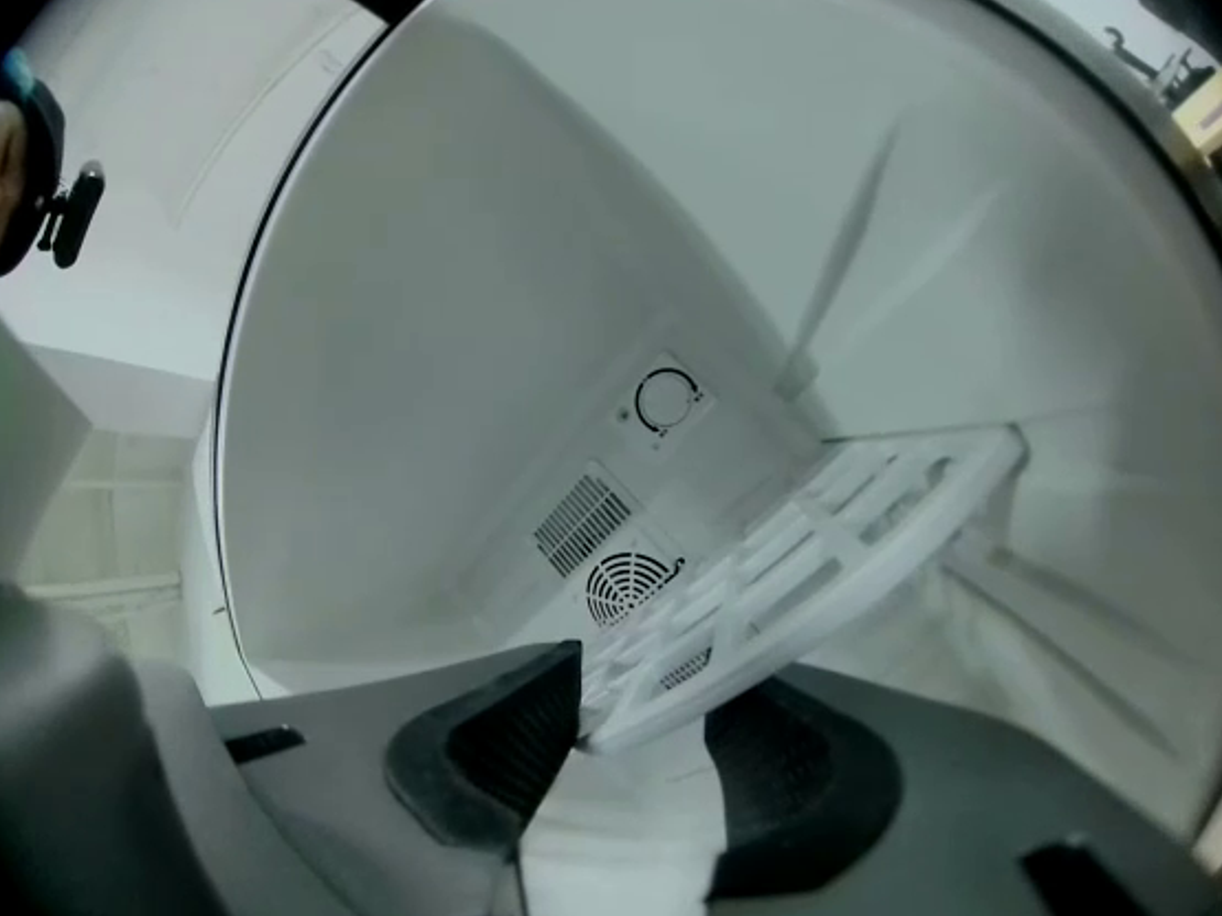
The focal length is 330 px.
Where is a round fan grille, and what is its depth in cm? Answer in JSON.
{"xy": [635, 584], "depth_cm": 24.8}
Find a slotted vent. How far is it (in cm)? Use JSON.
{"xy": [584, 520], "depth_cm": 25.9}
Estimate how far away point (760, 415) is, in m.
0.21
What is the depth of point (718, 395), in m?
0.21
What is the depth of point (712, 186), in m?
0.06
